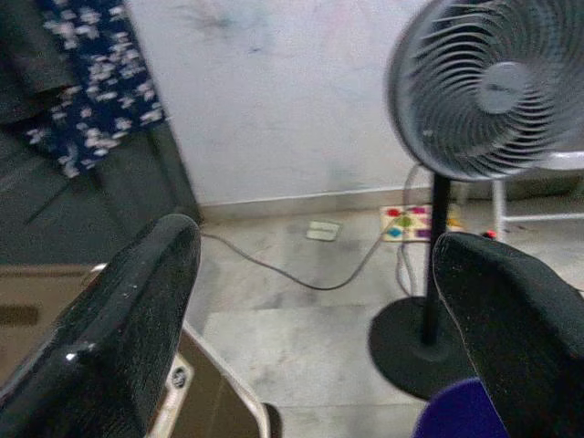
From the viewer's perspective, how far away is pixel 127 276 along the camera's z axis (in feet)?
0.22

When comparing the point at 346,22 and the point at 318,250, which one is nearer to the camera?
the point at 346,22

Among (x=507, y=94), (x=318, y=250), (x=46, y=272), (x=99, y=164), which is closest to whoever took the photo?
(x=46, y=272)

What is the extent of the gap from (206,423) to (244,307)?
854mm

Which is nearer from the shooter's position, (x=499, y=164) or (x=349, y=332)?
(x=499, y=164)

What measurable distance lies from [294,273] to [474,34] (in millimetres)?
864

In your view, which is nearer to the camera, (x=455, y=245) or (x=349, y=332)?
(x=455, y=245)

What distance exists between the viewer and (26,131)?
2.304 feet

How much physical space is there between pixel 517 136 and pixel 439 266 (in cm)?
48.4

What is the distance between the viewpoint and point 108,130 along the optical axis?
0.88 meters

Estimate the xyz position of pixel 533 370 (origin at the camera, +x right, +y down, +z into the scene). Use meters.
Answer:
(0.042, 0.026, 0.064)

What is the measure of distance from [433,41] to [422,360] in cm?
70.2

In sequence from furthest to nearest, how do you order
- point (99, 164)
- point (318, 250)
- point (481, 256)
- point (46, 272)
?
point (318, 250), point (99, 164), point (46, 272), point (481, 256)

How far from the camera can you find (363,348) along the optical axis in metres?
0.94

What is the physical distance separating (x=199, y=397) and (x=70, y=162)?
0.68 m

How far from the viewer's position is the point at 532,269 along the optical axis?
0.236 ft

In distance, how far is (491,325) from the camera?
2.99 inches

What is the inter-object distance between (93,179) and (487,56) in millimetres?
849

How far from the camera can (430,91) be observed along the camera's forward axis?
1.544 feet

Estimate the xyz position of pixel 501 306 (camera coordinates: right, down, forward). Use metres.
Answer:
(0.041, 0.017, 0.073)

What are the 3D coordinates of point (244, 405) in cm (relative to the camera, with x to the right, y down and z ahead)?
(-4.0, 15.0, 29.8)

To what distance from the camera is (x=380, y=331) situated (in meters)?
0.94

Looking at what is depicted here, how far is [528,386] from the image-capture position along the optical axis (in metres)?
0.07
